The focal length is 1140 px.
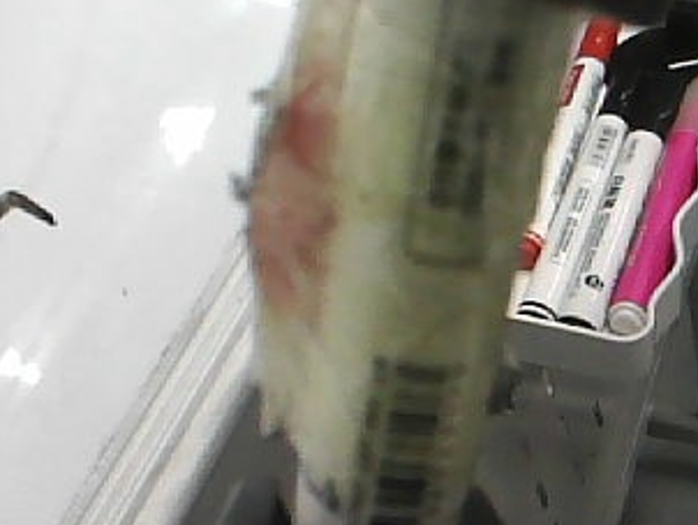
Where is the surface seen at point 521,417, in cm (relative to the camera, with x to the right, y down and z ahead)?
(8.2, 7.3, 54.0)

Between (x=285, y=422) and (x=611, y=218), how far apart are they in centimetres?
36.5

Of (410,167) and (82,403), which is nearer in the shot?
(410,167)

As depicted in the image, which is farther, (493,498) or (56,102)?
(493,498)

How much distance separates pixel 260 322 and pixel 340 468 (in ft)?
0.04

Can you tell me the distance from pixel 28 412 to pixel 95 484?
1.8 centimetres

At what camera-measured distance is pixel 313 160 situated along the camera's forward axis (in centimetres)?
7.7

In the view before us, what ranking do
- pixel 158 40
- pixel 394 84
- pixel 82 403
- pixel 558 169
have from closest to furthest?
pixel 394 84
pixel 82 403
pixel 158 40
pixel 558 169

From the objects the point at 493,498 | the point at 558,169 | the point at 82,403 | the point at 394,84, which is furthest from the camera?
the point at 493,498

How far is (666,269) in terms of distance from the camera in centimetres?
41.9

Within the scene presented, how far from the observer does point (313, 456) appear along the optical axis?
0.09 metres

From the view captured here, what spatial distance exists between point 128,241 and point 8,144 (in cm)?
3.1

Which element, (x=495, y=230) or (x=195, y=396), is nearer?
(x=495, y=230)

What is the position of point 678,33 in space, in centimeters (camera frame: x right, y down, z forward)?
(14.6, -10.2, 50.4)

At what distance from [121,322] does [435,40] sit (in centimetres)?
17.4

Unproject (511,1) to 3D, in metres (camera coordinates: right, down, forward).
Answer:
(0.009, -0.015, 0.065)

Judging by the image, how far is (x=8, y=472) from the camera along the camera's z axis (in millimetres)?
210

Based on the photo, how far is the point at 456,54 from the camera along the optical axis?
0.07m

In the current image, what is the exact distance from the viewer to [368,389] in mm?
80

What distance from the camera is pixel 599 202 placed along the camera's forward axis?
445 millimetres

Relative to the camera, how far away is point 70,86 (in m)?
0.24

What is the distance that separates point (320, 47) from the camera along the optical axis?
0.07m

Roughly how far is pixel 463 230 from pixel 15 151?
17.7 cm
